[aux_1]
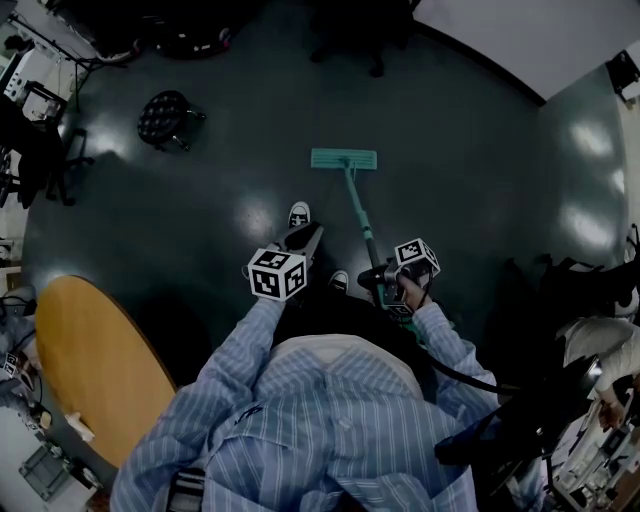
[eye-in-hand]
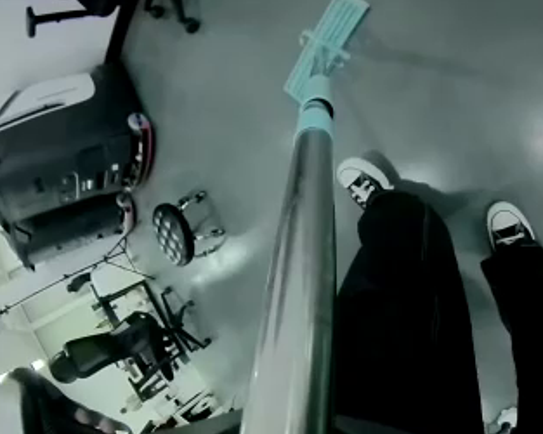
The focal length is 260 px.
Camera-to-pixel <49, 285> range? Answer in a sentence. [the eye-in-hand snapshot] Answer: The depth is 6.0 feet.
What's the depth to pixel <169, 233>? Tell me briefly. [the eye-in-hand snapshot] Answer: Around 4.3 feet.
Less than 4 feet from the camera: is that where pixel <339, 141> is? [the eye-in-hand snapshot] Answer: yes
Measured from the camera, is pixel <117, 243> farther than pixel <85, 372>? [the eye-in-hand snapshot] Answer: yes
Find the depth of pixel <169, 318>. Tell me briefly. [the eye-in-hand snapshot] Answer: 7.1 feet from the camera.
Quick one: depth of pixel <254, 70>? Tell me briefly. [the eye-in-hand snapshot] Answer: 3.1 feet.
